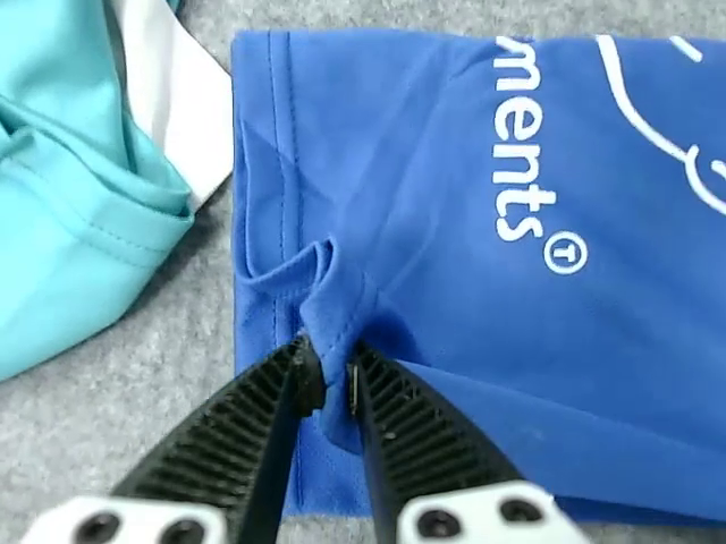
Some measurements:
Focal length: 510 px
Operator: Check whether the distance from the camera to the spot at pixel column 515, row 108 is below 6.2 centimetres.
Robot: no
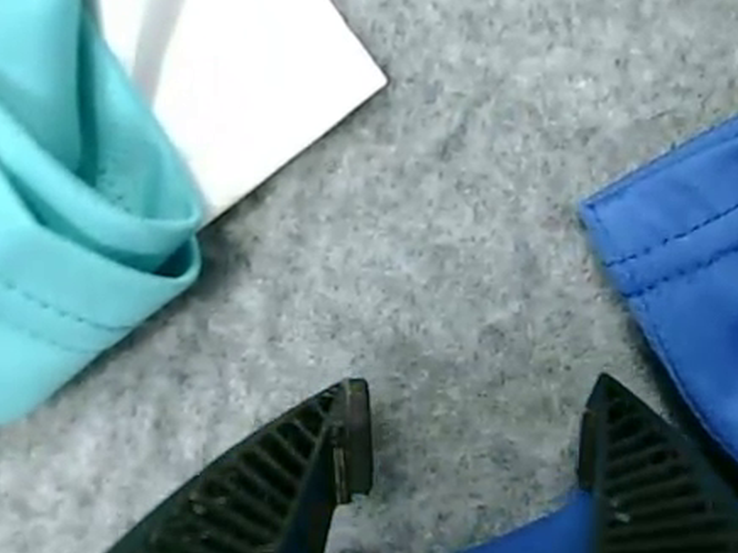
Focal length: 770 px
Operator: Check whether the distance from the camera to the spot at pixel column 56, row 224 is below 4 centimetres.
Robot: no
